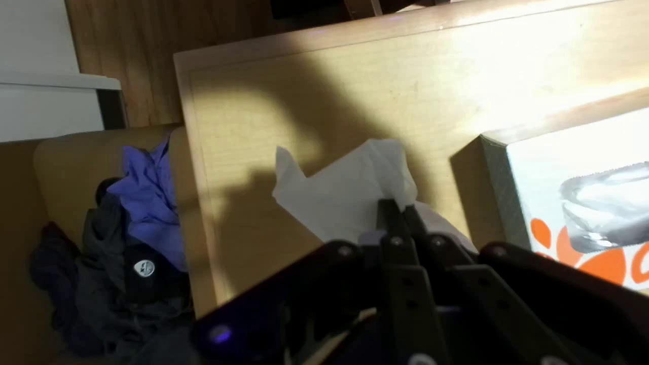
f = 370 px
[INFO] distance between the surface at [239, 68] and the white tissue at [345, 192]: 0.284 m
[INFO] distance between the surface at [340, 52] and the surface at [198, 300]: 0.411 m
[INFO] distance between the surface at [527, 97] and the surface at [395, 202]: 0.263 m
[INFO] distance between the surface at [211, 232] and the surface at [619, 274]: 0.398 m
[INFO] sensor-to-white tissue at [345, 192] distance: 0.183 m
[INFO] measured depth of the surface at [239, 68]: 0.411 m
[INFO] distance from camera to the surface at [198, 300]: 0.557 m
